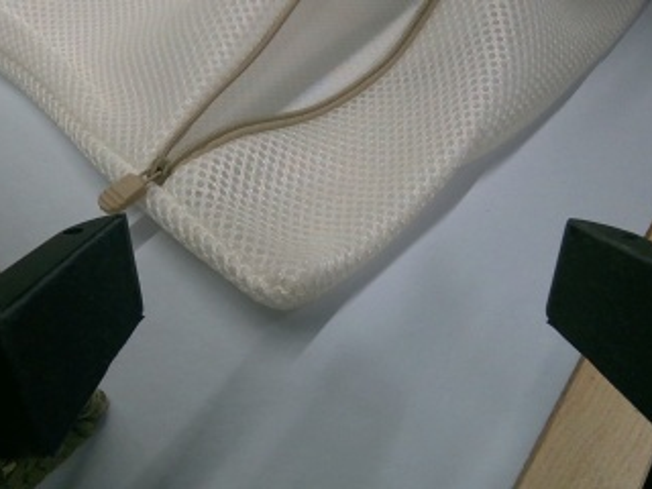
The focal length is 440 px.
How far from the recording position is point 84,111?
0.626 ft

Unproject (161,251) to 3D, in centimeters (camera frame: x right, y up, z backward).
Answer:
(-6.0, -0.3, -15.9)

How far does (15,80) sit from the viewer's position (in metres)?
0.208

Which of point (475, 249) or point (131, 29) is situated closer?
point (475, 249)

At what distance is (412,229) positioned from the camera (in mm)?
167

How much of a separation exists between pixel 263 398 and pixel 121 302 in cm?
6.1

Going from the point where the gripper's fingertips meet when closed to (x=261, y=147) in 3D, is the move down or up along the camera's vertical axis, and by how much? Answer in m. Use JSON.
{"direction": "up", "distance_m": 0.039}

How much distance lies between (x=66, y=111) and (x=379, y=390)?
0.179 m

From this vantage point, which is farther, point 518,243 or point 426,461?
point 518,243

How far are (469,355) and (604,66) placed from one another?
172 mm

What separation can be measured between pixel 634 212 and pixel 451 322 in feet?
0.299

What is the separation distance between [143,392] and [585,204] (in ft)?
0.569

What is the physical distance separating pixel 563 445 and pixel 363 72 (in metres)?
0.164

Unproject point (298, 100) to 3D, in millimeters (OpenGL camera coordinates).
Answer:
(-12, 63, -194)

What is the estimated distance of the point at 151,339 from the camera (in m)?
0.141

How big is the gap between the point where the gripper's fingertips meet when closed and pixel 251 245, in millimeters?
53

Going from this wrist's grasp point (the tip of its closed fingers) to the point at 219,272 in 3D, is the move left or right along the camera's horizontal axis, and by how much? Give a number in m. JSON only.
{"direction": "left", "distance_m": 0.044}

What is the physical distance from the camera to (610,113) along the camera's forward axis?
204mm

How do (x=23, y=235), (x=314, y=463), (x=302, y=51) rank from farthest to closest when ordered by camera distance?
(x=302, y=51) > (x=23, y=235) > (x=314, y=463)

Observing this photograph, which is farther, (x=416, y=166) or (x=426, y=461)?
(x=416, y=166)

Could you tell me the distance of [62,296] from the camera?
68mm

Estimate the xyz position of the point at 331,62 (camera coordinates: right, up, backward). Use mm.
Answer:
(2, 85, -207)

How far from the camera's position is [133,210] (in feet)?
0.553

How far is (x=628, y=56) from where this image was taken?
225mm

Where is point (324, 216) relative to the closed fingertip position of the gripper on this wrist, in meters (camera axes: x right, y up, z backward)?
(-0.007, 0.012, -0.050)

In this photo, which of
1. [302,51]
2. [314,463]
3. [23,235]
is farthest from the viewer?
[302,51]

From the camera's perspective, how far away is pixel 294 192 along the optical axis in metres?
0.166
